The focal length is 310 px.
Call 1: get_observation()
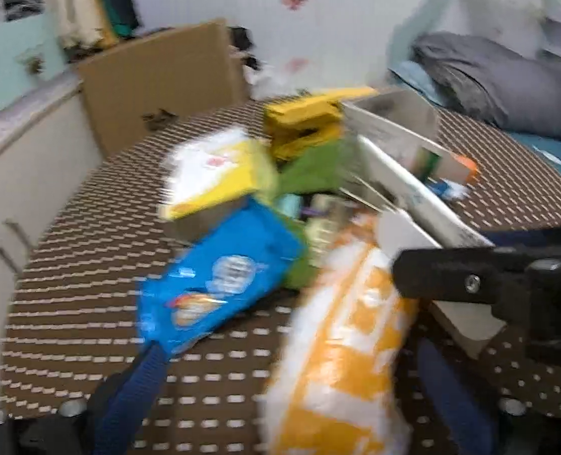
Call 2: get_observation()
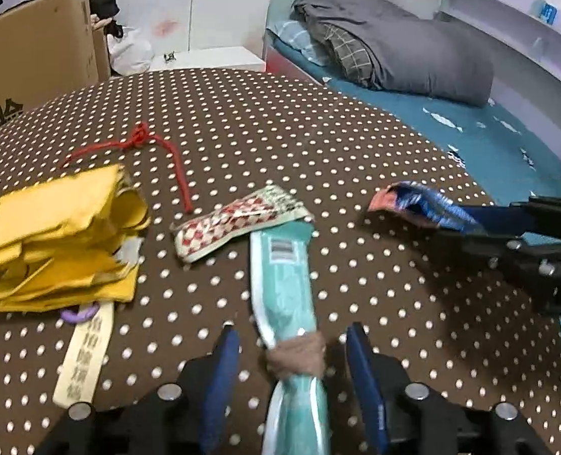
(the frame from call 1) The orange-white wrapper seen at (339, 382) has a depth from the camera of 8.6 centimetres.
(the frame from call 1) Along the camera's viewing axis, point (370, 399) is 8.4 centimetres out.
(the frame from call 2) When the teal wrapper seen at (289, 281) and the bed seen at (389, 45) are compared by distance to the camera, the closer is the teal wrapper.
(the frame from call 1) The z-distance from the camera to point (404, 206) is 12.0 centimetres.
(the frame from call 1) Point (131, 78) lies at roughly 74.0 centimetres from the camera.
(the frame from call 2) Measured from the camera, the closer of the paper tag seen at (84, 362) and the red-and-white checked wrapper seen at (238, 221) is the paper tag.
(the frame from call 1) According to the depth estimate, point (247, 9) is 121.4 centimetres from the camera.
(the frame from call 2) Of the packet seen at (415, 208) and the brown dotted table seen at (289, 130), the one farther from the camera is the brown dotted table.
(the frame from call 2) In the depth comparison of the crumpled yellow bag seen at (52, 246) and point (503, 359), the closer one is the crumpled yellow bag seen at (52, 246).
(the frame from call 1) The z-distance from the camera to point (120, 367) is 14.2 centimetres.
